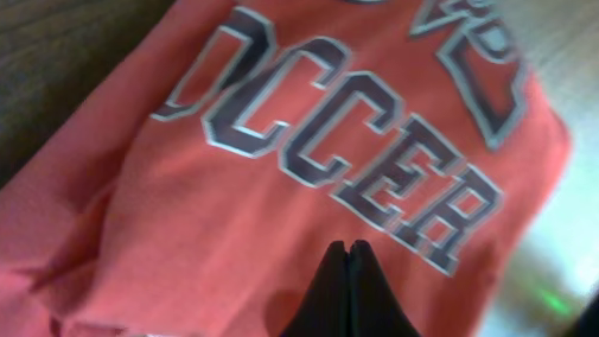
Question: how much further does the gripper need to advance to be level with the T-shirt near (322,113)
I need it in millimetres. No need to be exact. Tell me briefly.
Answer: 66 mm ahead.

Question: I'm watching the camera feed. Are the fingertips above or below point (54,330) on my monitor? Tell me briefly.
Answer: In the frame, the fingertips are above point (54,330).

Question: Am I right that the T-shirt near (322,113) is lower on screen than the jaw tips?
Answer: No.

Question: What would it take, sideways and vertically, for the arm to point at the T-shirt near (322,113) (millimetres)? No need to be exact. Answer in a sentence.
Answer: Shift 12 mm to the left and 10 mm up.

